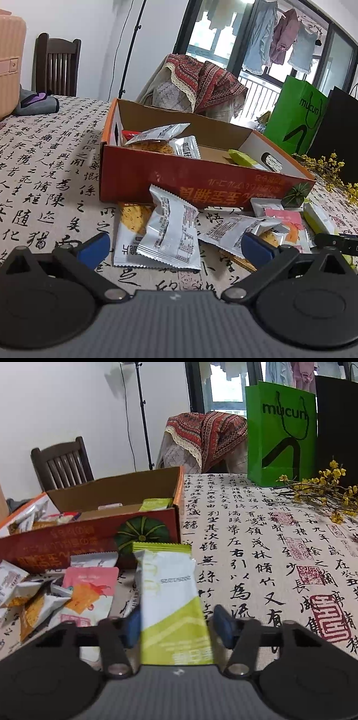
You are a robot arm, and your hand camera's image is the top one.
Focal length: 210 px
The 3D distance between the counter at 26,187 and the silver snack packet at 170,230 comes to 177 millimeters.
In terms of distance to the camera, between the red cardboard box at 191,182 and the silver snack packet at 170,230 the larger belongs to the red cardboard box.
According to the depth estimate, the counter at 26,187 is 195 millimeters from the camera.
